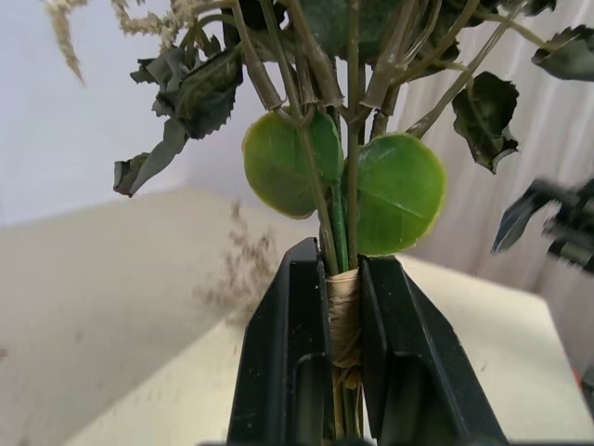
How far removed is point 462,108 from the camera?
0.325 feet

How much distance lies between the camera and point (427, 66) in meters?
0.084

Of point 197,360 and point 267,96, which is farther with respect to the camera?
point 197,360

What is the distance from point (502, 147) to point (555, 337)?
578 mm

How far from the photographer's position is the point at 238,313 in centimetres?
45.2

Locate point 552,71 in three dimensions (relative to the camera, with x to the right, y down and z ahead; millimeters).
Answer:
(66, -40, 93)

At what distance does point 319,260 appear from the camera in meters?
0.085

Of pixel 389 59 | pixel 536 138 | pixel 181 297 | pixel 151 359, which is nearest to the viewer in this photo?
pixel 389 59

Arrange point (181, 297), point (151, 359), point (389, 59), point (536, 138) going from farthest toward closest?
point (536, 138)
point (181, 297)
point (151, 359)
point (389, 59)

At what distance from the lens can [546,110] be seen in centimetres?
89.1

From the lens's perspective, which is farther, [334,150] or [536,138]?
[536,138]

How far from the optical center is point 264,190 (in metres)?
0.093

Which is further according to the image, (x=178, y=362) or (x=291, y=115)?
(x=178, y=362)

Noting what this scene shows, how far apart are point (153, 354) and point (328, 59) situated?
363 mm

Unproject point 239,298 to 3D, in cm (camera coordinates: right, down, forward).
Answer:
(-7.4, 9.7, 48.1)

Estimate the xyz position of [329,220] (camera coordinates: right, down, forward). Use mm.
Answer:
(7, -1, 86)

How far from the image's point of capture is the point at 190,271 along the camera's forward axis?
1.713 ft

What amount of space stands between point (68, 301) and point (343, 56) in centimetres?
45.2

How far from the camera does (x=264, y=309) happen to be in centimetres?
7.0

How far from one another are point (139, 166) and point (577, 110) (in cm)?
107.7

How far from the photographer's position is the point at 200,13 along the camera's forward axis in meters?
0.099

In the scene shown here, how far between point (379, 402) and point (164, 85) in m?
0.095

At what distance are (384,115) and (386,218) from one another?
0.024 metres
